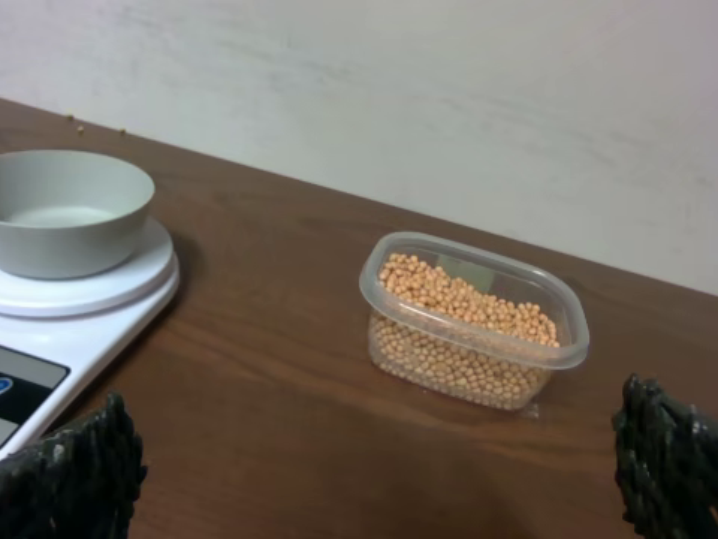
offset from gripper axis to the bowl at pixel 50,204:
left by 0.241 metres; down by 0.037 metres
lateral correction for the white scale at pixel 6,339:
left
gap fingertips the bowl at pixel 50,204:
0.369 metres
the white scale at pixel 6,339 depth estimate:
0.280 metres
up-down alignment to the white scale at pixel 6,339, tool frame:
down by 0.084 metres
